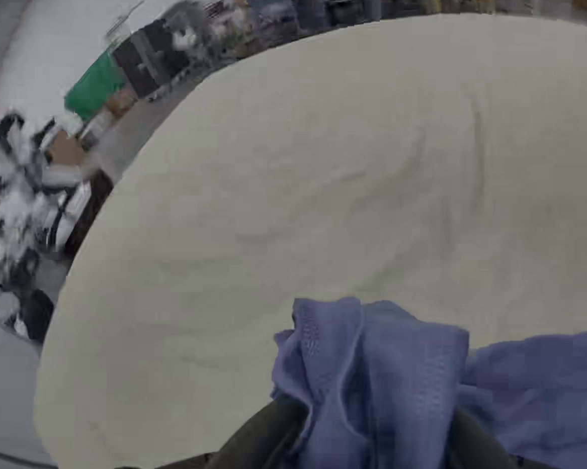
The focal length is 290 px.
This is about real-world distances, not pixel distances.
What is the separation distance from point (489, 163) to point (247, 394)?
38.0 cm

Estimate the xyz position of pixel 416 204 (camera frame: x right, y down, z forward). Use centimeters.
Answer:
(13.5, -3.6, 29.8)

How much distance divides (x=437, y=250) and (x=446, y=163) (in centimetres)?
13.2

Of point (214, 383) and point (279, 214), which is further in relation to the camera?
point (279, 214)

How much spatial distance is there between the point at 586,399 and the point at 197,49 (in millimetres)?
3981

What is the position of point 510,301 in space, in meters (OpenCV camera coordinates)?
(0.184, 0.056, 0.191)

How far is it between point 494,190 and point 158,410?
1.575ft

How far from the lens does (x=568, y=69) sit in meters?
0.337

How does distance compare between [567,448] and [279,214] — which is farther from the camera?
[279,214]

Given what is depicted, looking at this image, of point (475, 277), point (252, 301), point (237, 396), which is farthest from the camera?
point (252, 301)

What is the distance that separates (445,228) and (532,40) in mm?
707

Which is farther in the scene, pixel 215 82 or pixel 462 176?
pixel 215 82

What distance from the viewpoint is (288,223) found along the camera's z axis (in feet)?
1.200

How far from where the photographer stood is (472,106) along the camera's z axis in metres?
0.362

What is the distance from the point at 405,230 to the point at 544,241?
149 mm

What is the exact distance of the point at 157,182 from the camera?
0.674 metres

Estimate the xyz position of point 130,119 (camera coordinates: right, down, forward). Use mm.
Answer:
(-3495, -2370, 5192)

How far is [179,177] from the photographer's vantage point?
620 mm

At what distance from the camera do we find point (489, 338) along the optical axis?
184mm

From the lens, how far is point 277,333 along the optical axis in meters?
0.277

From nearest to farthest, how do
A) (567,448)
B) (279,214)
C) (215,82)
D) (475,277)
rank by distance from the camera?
(567,448) < (475,277) < (279,214) < (215,82)

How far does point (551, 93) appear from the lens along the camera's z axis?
315mm

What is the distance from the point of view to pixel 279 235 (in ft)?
1.186
